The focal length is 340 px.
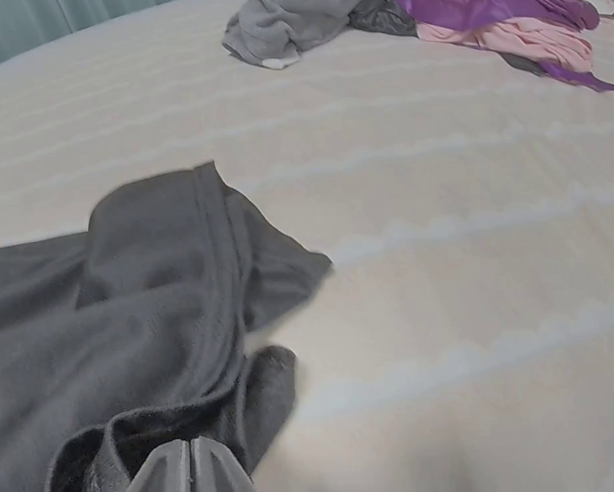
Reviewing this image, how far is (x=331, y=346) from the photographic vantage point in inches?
6.10

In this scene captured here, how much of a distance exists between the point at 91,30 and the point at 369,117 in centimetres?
116.9

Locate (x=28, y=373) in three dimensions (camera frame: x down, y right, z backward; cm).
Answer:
(5.4, -11.2, -10.5)

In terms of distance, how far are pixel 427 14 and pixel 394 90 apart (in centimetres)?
20.2

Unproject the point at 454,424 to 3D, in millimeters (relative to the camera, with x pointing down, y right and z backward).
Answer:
(68, 63, -131)

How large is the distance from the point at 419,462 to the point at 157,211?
0.16 meters

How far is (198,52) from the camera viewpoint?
0.47 metres

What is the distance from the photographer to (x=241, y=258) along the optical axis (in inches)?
6.34

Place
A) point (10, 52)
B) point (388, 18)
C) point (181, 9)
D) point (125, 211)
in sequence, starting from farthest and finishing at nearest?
point (10, 52)
point (181, 9)
point (388, 18)
point (125, 211)

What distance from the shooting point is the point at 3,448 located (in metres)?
0.08

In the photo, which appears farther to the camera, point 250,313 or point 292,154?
point 292,154

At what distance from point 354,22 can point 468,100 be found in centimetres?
25.7

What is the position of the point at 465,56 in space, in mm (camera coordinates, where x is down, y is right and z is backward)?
(-221, 203, -396)

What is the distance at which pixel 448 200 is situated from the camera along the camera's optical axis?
0.723ft

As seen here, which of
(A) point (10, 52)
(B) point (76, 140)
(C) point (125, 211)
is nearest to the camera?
(C) point (125, 211)

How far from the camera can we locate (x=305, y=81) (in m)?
0.35

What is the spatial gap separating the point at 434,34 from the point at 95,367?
20.60 inches

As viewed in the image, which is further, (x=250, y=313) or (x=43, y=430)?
(x=250, y=313)

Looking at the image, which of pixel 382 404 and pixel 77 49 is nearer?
pixel 382 404

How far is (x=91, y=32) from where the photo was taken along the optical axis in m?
0.86

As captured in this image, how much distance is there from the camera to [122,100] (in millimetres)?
364

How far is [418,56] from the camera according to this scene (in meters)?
0.39

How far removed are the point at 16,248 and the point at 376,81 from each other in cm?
35.3
